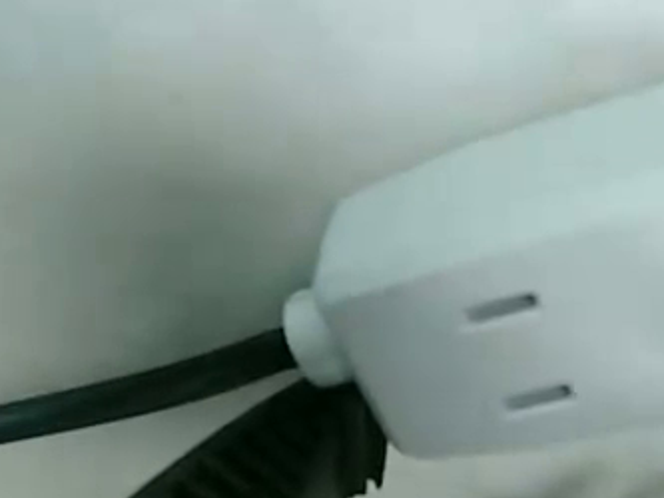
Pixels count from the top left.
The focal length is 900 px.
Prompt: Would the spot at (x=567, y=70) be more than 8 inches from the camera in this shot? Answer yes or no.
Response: No

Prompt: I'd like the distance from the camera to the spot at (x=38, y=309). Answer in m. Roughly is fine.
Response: Approximately 0.12 metres.

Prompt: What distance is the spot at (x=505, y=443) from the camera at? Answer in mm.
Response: Approximately 98 millimetres.

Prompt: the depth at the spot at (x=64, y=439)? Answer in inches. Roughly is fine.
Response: 5 inches from the camera.

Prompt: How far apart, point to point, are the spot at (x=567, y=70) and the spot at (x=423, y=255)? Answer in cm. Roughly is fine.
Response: I'd say 3 centimetres.

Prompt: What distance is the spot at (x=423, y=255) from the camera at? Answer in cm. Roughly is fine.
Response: Looks like 9 centimetres.

